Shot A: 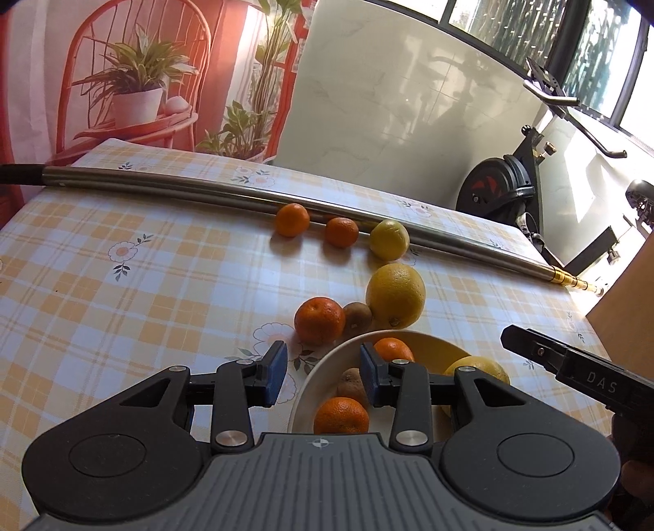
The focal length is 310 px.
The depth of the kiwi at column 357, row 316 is 0.25 metres.
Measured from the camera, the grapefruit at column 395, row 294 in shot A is 0.25 metres away.
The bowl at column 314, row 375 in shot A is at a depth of 0.19 metres.
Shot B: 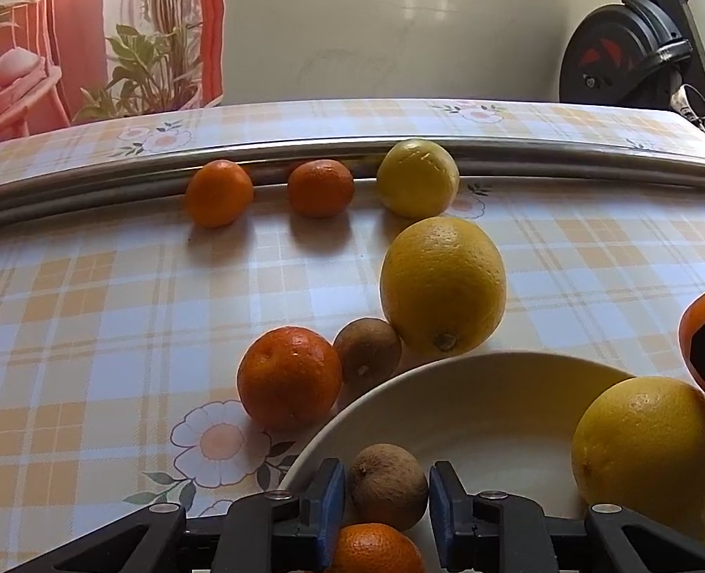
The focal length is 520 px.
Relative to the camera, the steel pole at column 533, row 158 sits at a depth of 0.34 metres.
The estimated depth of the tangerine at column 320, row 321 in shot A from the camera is 0.22 metres.
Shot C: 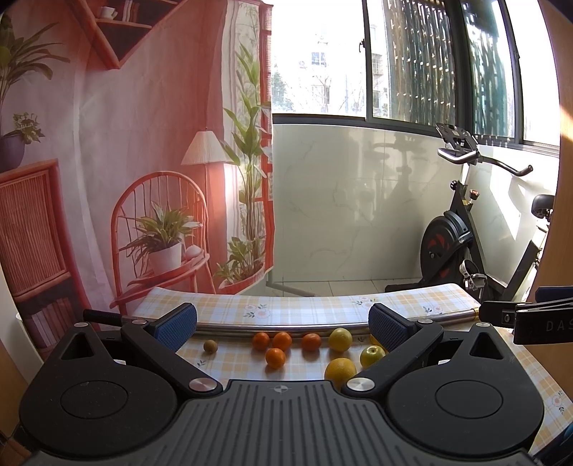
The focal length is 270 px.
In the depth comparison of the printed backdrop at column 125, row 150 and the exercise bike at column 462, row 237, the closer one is the printed backdrop.
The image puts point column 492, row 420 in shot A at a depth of 0.06 metres.
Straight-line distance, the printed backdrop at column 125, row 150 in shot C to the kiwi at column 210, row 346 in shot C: 0.57 metres.
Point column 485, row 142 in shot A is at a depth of 1.35 metres.
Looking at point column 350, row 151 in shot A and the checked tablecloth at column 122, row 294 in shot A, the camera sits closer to the checked tablecloth at column 122, row 294 in shot A.
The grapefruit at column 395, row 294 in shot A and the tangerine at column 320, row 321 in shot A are 0.07 metres apart.
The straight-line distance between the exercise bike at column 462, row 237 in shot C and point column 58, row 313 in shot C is 1.60 metres.
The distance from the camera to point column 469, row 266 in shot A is 0.40 metres.
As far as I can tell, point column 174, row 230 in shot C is 0.85 metres from the camera.
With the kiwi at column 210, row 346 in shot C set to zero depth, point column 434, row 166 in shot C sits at 1.00 metres.
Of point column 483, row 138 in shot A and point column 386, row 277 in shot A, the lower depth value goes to point column 386, row 277 in shot A.
